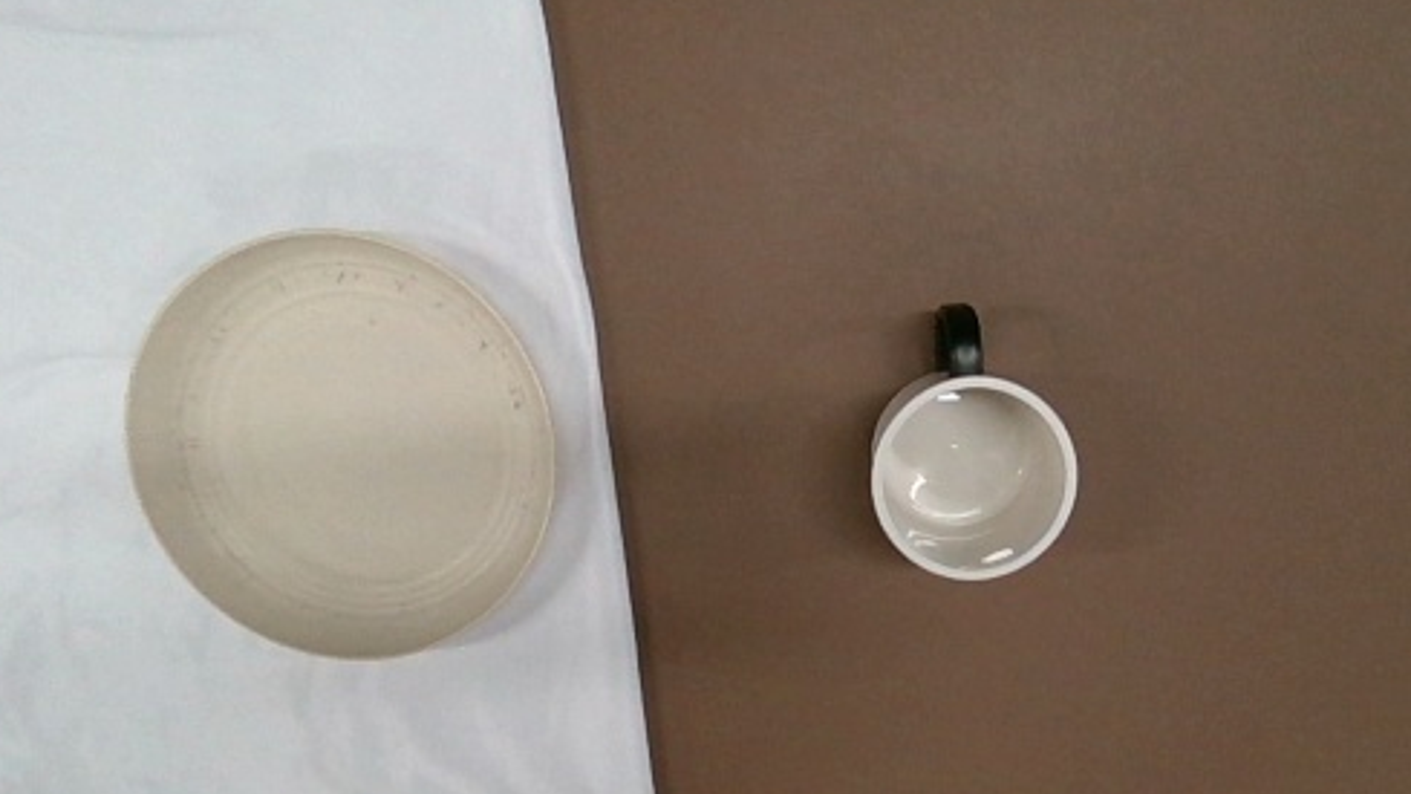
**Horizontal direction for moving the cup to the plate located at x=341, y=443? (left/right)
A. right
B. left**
B.

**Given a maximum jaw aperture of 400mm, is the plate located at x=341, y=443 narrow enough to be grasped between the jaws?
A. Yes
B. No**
A.

